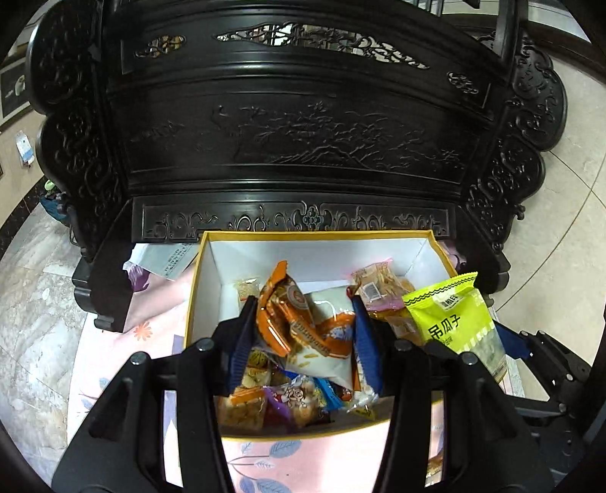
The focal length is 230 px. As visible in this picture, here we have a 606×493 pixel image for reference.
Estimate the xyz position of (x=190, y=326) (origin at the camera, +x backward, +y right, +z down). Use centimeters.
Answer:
(-19.4, -10.6, 7.5)

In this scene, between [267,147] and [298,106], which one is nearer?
[298,106]

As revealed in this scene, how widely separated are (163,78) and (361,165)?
31.7cm

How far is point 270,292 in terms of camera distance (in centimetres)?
11.4

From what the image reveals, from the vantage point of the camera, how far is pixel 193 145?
0.283m

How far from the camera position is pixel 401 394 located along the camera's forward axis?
0.054 m

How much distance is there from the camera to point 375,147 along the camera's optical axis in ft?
1.047

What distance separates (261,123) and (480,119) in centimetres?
37.5

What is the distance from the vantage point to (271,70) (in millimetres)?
225

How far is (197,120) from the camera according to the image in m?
0.258

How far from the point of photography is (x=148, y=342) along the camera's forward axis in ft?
0.846

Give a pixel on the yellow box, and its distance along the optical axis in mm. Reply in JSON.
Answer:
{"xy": [195, 300], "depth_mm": 218}

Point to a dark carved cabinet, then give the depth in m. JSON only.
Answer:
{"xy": [296, 144], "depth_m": 0.306}

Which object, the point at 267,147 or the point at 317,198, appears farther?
the point at 317,198

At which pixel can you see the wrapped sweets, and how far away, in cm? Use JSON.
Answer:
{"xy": [273, 399], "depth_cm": 21.3}

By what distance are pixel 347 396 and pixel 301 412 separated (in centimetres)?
5.4

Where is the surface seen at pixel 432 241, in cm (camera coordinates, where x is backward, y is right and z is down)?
(-30.8, 19.1, -0.6)

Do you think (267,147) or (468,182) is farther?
(468,182)

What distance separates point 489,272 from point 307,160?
1.229 feet

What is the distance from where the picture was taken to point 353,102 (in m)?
0.268
